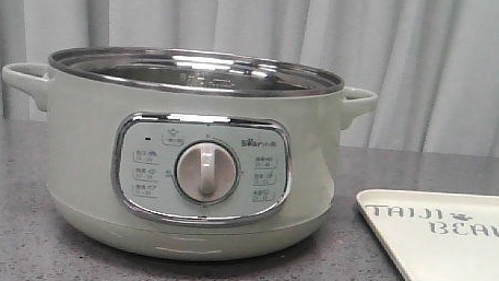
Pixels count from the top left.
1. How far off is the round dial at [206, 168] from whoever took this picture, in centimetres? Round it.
34
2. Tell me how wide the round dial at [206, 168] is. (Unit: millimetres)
38
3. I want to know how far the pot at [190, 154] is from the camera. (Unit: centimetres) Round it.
34
